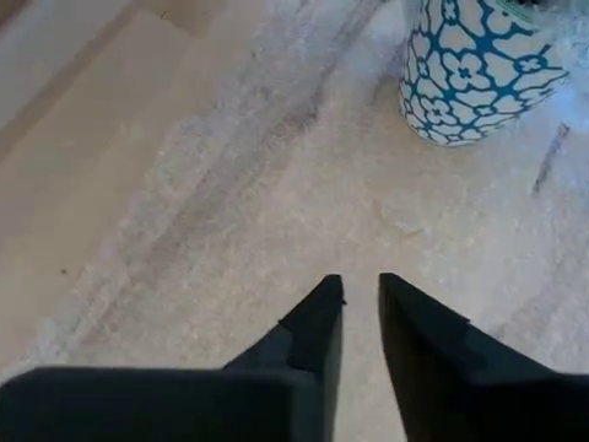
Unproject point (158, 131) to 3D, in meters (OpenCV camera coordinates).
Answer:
(-0.076, -0.050, 0.227)

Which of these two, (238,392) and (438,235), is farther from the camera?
(438,235)

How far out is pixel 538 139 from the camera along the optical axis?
0.795 feet

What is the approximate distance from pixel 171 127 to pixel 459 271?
0.18 meters

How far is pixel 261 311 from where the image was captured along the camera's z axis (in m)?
0.21

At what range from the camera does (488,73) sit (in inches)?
6.10

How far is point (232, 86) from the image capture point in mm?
237

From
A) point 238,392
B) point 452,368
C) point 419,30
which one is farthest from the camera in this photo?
point 419,30

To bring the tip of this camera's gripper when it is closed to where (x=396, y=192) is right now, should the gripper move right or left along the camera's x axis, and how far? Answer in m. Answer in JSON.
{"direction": "right", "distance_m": 0.045}

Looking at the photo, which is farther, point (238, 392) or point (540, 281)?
point (540, 281)

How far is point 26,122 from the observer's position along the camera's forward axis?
0.719 ft

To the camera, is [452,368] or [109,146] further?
[109,146]

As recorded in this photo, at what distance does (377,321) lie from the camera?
0.21m

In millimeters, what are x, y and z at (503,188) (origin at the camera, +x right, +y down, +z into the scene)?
(127, -20, 235)

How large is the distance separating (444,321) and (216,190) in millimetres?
172

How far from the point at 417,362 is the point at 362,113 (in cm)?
19.6

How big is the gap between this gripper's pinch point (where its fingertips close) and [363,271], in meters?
0.12

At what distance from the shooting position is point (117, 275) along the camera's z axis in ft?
0.68

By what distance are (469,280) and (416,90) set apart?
108 mm

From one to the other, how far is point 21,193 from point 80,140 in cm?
4.0

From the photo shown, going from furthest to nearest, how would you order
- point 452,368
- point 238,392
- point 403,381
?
1. point 403,381
2. point 452,368
3. point 238,392

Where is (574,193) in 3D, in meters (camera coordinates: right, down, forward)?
(0.174, -0.017, 0.236)

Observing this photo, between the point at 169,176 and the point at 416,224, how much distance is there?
142mm

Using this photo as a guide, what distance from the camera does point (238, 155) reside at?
0.23m

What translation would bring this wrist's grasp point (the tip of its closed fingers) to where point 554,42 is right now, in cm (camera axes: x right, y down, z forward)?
(7.3, -8.1, 2.2)

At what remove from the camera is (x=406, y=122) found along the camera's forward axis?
242 mm

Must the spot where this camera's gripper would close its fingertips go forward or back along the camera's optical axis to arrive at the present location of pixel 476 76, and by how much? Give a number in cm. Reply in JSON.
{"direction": "forward", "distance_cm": 5.2}
